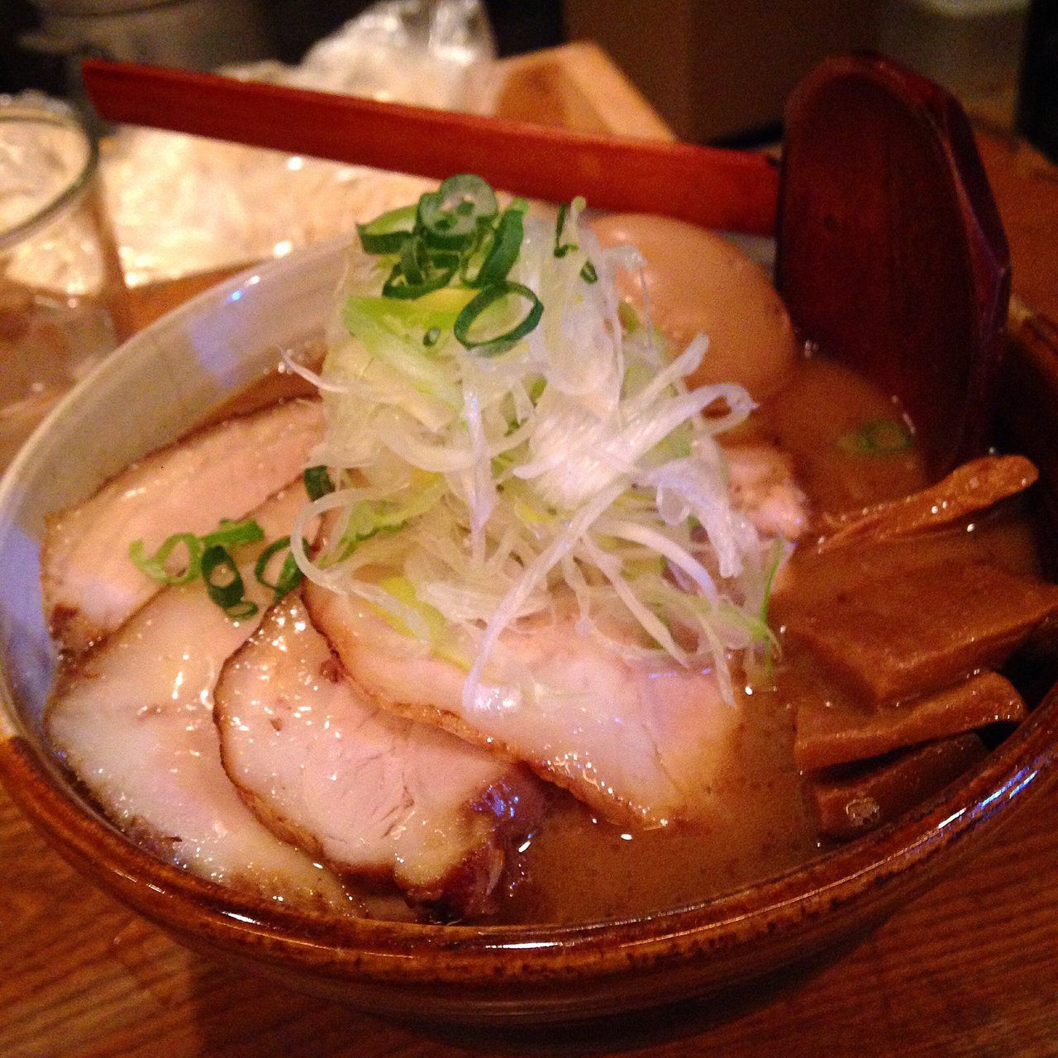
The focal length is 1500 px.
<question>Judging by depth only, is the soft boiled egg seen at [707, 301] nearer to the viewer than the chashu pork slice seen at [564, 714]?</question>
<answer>no</answer>
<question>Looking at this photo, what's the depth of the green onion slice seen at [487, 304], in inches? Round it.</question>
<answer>about 10 inches</answer>
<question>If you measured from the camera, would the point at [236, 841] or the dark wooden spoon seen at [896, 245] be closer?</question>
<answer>the point at [236, 841]</answer>
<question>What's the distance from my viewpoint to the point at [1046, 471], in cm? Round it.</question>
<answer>about 28 centimeters</answer>
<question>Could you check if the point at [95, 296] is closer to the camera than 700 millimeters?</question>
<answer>yes</answer>
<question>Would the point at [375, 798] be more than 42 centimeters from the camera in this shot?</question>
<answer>no</answer>
